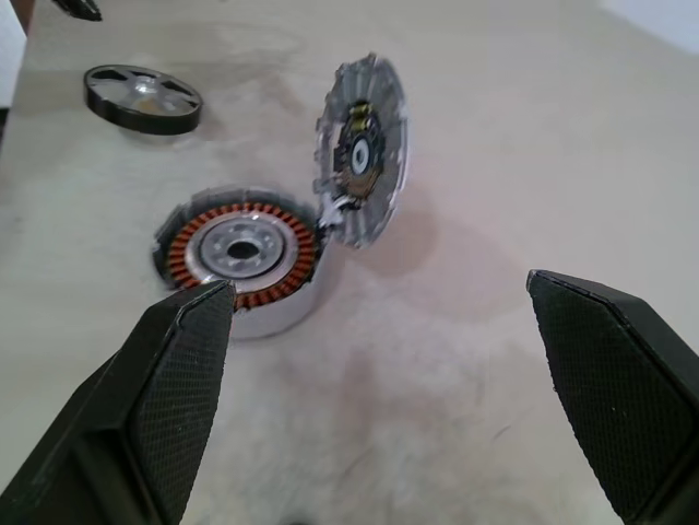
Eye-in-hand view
The surface at (281, 490) to the surface at (264, 146), how far?
Close to 25.5 centimeters.
The surface at (477, 461) to the surface at (351, 193), how far?
Close to 14.2 centimeters.
The surface at (277, 221) to the surface at (417, 429), how far?
Close to 13.7 centimeters.
State how much farther from the camera the surface at (264, 146) is than the surface at (145, 383).
My estimate is 28.7 centimeters.
Could you estimate how far the surface at (277, 221) is from the camera?
I'd say 25.6 centimeters.
